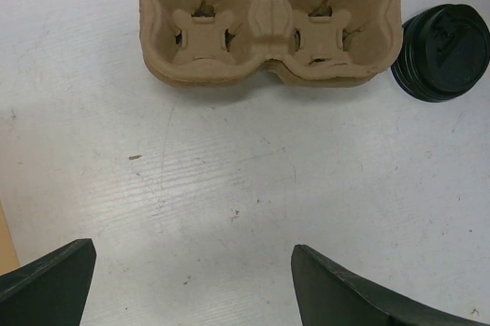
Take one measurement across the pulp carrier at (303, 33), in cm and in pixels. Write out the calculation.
Real size ≈ 21.5 cm
Opposite edges: (139, 33), (402, 33)
Size in pixels = 402 - 139 = 263 px
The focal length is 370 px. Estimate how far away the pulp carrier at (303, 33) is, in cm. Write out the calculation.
Depth = focal length * real size / size in pixels = 370 * 21.5 / 263 = 30.2 cm
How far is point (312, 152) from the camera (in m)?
0.365
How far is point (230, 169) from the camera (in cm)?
36.2
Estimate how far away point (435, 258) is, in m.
0.369
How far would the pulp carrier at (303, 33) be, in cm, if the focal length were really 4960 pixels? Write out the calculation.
Depth = focal length * real size / size in pixels = 4960 * 21.5 / 263 = 405.5 cm
